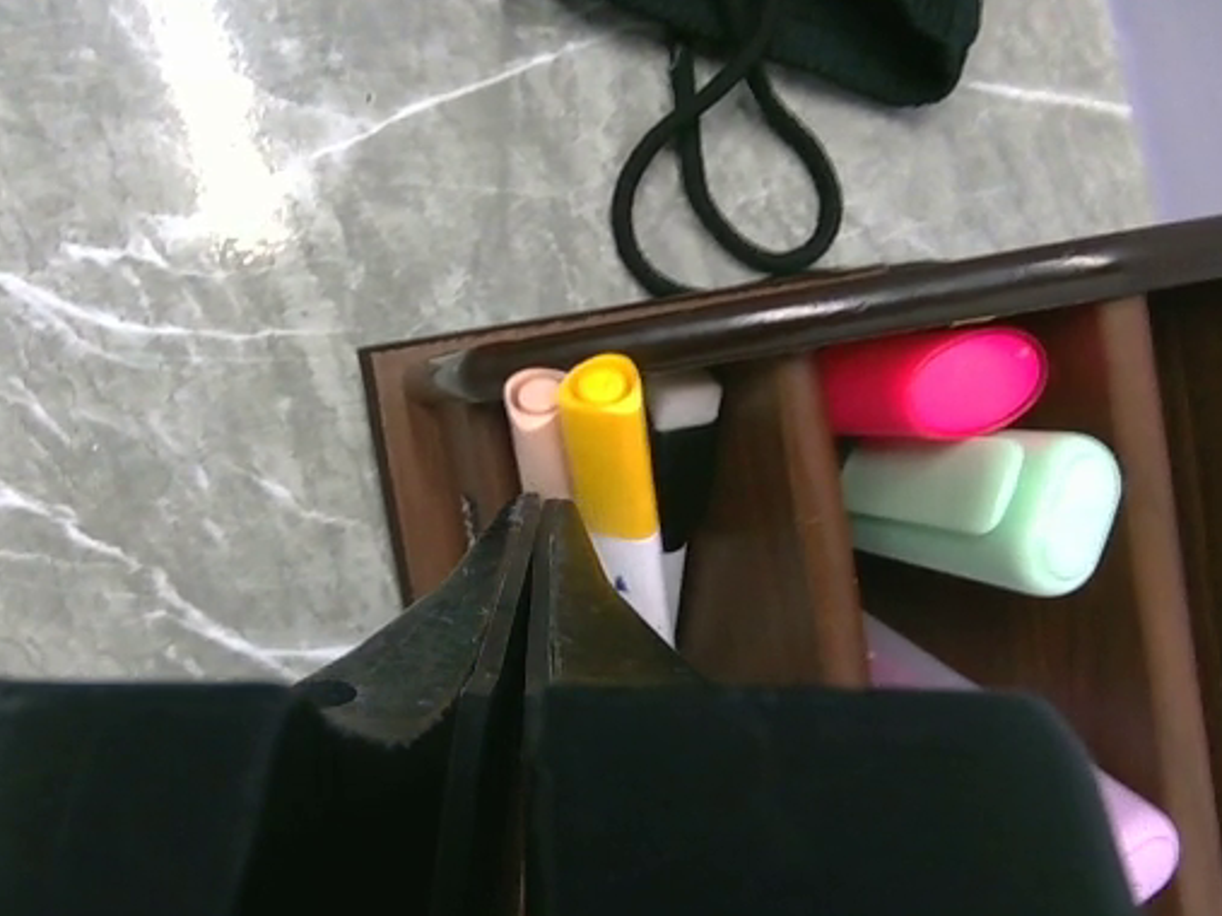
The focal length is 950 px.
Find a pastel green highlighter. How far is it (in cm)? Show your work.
Pixel: (1006, 509)
Edge pixels: (976, 580), (984, 438)
Size in the image = √((984 - 976)² + (580 - 438)²) = 142 px
Real size ≈ 2.1 cm
Distance from the camera = focal length × real size / size in the image = 950 × 2.1 / 142 = 14.0 cm
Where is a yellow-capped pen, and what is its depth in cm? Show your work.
Pixel: (606, 442)
Edge pixels: (576, 507), (655, 495)
Size in the image = √((655 - 576)² + (507 - 495)²) = 80 px
Real size ≈ 1.2 cm
Distance from the camera = focal length × real size / size in the image = 950 × 1.2 / 80 = 14.2 cm
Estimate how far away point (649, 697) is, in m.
0.034
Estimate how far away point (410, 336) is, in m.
0.237
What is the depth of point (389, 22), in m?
0.235
